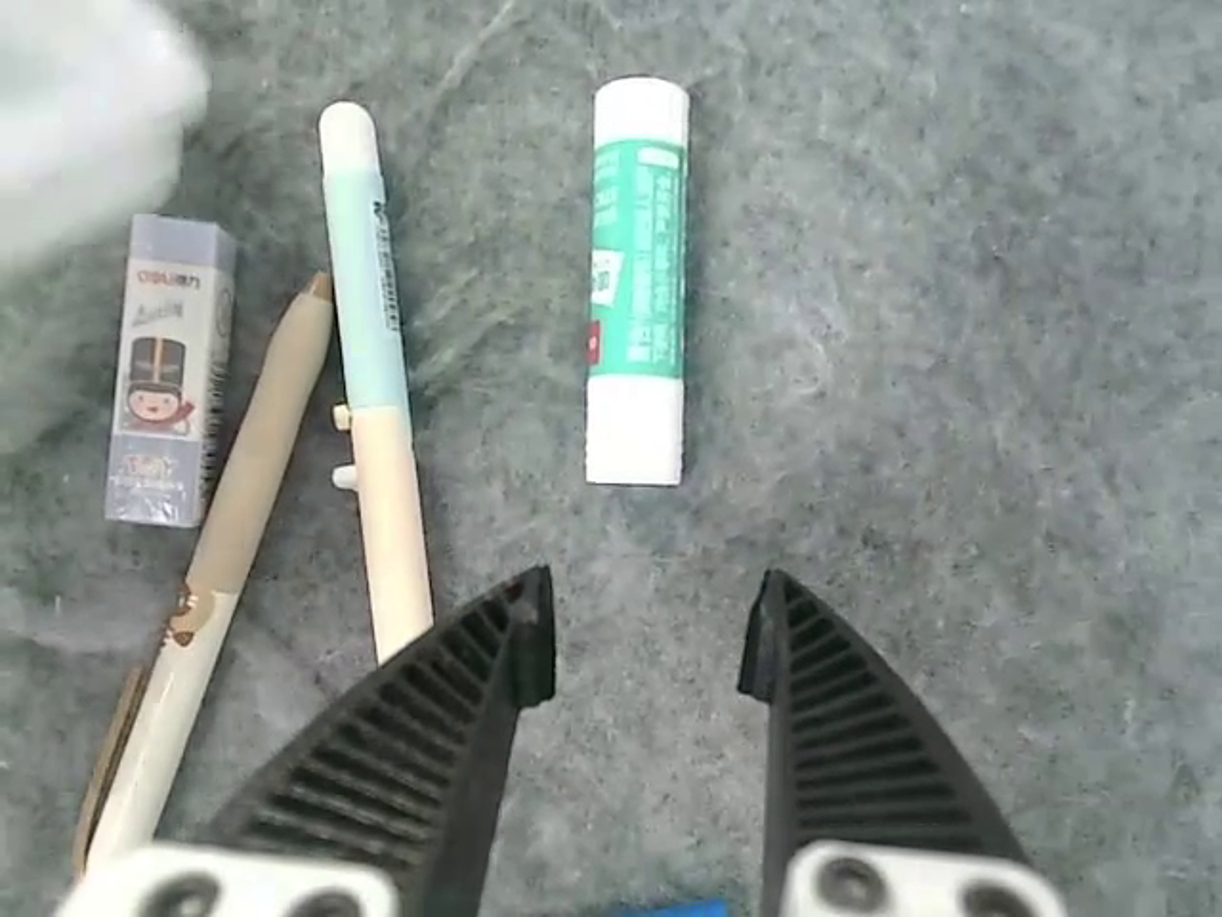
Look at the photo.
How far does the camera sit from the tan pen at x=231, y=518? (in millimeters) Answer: 177 millimeters
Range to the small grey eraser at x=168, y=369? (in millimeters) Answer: 171 millimeters
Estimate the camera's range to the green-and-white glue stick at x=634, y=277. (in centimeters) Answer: 17.6 centimeters
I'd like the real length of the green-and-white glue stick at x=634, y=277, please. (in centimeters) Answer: 8.5 centimeters
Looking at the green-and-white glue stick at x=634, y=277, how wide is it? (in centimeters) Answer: 2.0 centimeters
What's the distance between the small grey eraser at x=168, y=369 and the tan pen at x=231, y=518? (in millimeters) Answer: 32 millimeters
